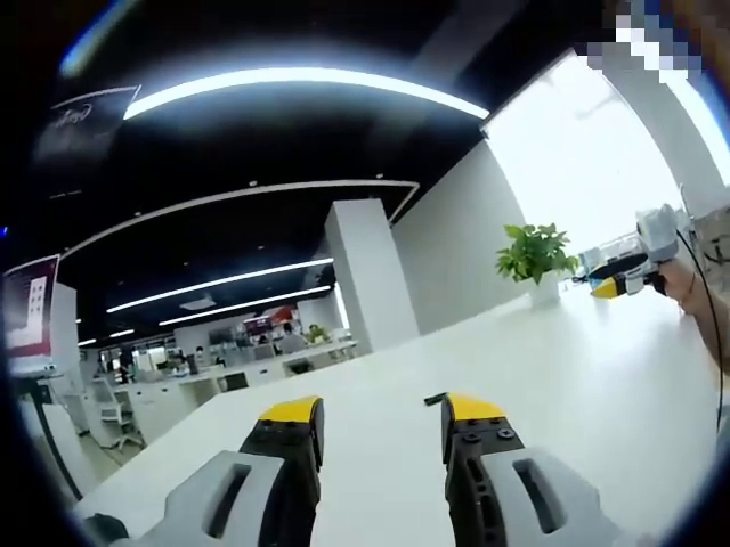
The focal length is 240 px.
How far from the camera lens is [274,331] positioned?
13.918ft

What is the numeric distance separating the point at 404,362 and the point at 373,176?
2479 mm

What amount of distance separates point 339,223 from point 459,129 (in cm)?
179.3

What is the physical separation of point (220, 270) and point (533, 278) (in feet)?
14.22

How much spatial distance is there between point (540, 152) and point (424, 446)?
7.857ft

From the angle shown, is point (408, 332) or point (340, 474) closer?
point (340, 474)

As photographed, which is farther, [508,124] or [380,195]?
[380,195]

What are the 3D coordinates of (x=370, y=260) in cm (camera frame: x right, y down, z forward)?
(-6.1, -31.3, 286.5)

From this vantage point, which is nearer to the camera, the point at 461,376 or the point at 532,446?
the point at 532,446

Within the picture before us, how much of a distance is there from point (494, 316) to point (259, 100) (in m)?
2.11

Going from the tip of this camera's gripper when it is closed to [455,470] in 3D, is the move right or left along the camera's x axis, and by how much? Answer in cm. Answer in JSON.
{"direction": "right", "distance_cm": 2.8}

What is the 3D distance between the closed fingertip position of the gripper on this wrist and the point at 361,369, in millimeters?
687

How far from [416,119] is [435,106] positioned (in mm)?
225

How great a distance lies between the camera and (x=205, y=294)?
392.6 centimetres

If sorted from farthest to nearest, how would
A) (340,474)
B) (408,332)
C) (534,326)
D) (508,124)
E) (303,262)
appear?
(303,262) > (408,332) > (508,124) > (534,326) > (340,474)

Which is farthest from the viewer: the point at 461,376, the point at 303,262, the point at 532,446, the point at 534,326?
the point at 303,262

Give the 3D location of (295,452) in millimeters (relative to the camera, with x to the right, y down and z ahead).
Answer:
(-26, 54, 62)

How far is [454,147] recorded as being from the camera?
7.731 feet

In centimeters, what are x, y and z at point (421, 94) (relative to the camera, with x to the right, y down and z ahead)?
(36.2, -151.3, 142.0)

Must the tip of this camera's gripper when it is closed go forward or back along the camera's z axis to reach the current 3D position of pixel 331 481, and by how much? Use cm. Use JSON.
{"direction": "forward", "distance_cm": 5.7}

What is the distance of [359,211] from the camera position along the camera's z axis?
294.4 centimetres

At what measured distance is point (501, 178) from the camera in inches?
79.82

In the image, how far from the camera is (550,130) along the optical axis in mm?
1355

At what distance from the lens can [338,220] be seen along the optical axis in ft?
9.37

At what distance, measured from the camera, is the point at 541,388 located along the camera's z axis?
234 millimetres

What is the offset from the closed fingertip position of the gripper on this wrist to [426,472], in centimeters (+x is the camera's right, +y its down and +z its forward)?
(4.8, 11.7, 4.3)

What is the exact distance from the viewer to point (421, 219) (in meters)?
3.30
